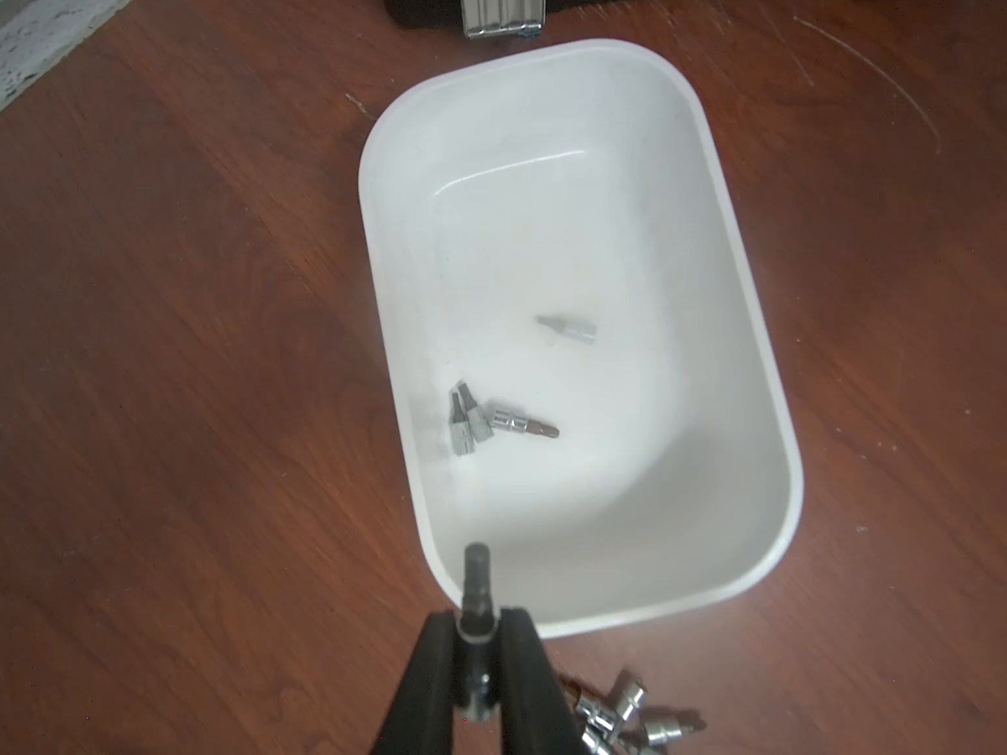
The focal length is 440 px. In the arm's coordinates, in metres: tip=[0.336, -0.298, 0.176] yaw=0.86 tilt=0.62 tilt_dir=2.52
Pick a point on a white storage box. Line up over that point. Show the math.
White storage box: at (541, 209)
Spot straight below the gripper: (483, 619)
Gap right in the picture ≈ 0.025 m
Gap up in the picture ≈ 0.170 m
Picture right, in the arm's axes = (cos(yaw), sin(yaw)) = (cos(0.86), sin(0.86)) = (0.652, 0.758)
Picture up, in the arm's axes = (-sin(yaw), cos(yaw)) = (-0.758, 0.652)
Move = gap right × picture right + gap up × picture up = 0.025 × (0.652, 0.758) + 0.170 × (-0.758, 0.652) = (-0.113, 0.130) m
Goal = tip + move = (0.336, -0.298) + (-0.113, 0.130) = (0.223, -0.168) m
Length of the move = √((-0.113)² + 0.130²) = 0.172 m
Lined up already (within 0.02 m)? 0.172 ≥ 0.02, so no
